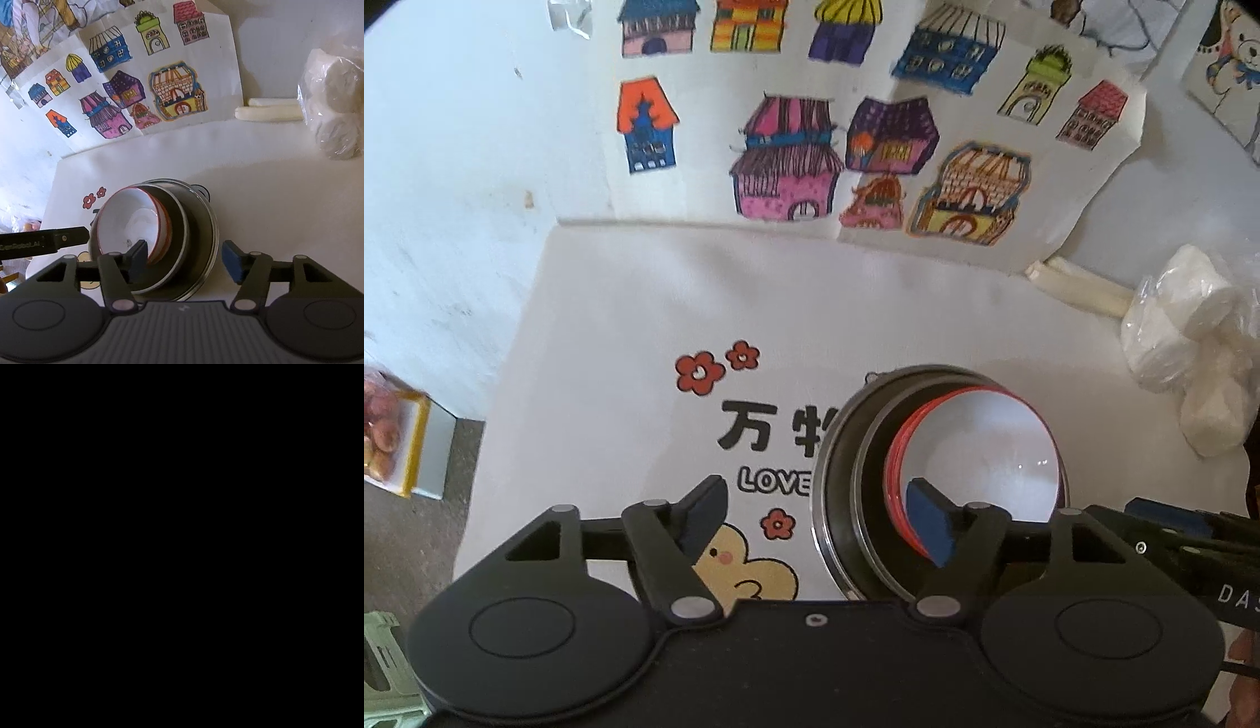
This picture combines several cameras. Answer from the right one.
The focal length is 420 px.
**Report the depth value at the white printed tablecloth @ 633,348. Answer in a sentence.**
Seen from the camera, the white printed tablecloth @ 633,348 lies at a depth of 259 millimetres.

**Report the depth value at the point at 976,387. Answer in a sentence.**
Seen from the camera, the point at 976,387 lies at a depth of 193 millimetres.

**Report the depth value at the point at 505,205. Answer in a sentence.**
Seen from the camera, the point at 505,205 lies at a depth of 261 millimetres.

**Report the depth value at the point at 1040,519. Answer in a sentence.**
Seen from the camera, the point at 1040,519 lies at a depth of 177 millimetres.

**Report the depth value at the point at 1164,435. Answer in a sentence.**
Seen from the camera, the point at 1164,435 lies at a depth of 301 millimetres.

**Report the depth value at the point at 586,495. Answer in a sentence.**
Seen from the camera, the point at 586,495 lies at a depth of 214 millimetres.

